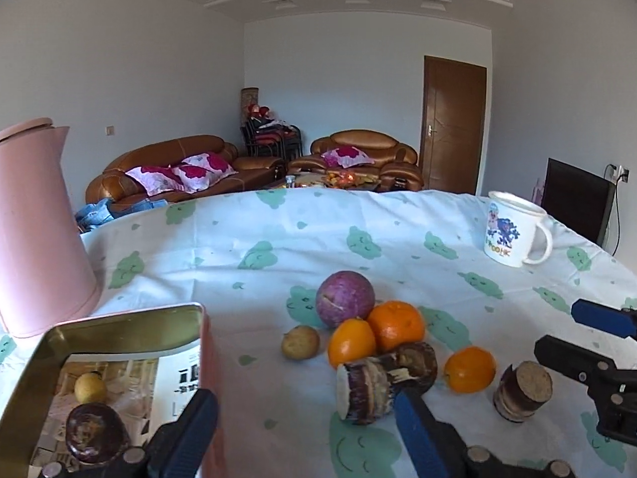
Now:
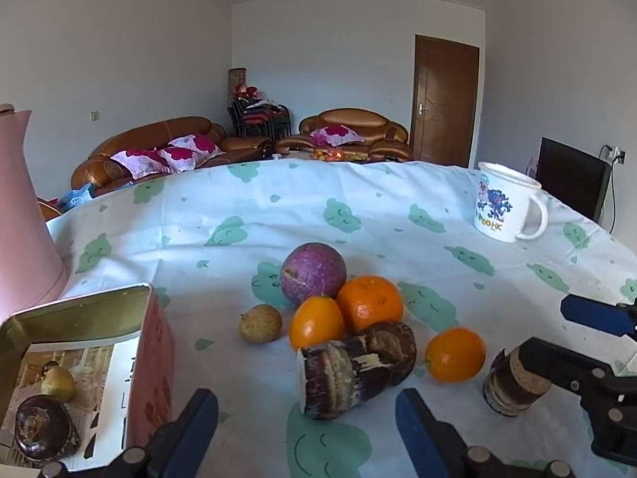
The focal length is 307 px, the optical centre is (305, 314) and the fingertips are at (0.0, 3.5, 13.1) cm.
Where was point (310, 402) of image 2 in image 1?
[352, 408]
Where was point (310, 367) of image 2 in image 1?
[352, 379]
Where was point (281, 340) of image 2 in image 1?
[318, 357]
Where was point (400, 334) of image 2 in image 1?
[424, 352]
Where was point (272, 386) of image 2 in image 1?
[313, 396]
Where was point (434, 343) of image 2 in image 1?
[452, 360]
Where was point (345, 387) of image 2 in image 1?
[381, 396]
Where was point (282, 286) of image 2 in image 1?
[318, 309]
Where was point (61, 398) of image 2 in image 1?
[111, 406]
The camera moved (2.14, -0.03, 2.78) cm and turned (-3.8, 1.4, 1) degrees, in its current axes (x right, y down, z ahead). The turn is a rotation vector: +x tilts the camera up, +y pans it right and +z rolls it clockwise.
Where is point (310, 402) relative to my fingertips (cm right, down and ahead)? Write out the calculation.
Match in image 1: (352, 408)
Lens distortion: small
Without the rotation = (352, 408) rotated by (3.8, -1.4, -1) degrees = (345, 385)
Shift in x = 345 - 310 = 35 px
Pixels from centre = 345 - 305 = 40 px
Depth = (focal length * move right - pixels from centre * move ahead) / shift = (307 * 2.14 - 40 * 2.78) / 35 = (656.98 - 111.2) / 35 = 545.78 / 35 = 15.6 cm
Right of the camera = (x - centre x) * depth / focal length = (310 - 305) * 15.6 / 307 = 0.3 cm
Down from the camera = (y - centre y) * depth / focal length = (402 - 314) * 15.6 / 307 = 4.5 cm
Offset = (right, down, depth) - fingertips = (0.3, 4.5, 15.6) - (0.0, 3.5, 13.1) = (0.3, 1.0, 2.5) cm
Between the fingers? no
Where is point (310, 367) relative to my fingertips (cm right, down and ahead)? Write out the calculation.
Match in image 1: (352, 379)
Lens distortion: small
Without the rotation = (352, 379) rotated by (3.8, -1.4, -1) degrees = (345, 357)
Shift in x = 345 - 310 = 35 px
Pixels from centre = 345 - 305 = 40 px
Depth = (focal length * move right - pixels from centre * move ahead) / shift = (307 * 2.14 - 40 * 2.78) / 35 = (656.98 - 111.2) / 35 = 545.78 / 35 = 15.6 cm
Right of the camera = (x - centre x) * depth / focal length = (310 - 305) * 15.6 / 307 = 0.3 cm
Down from the camera = (y - centre y) * depth / focal length = (367 - 314) * 15.6 / 307 = 2.7 cm
Offset = (right, down, depth) - fingertips = (0.3, 2.7, 15.6) - (0.0, 3.5, 13.1) = (0.3, -0.8, 2.5) cm
Between the fingers? no
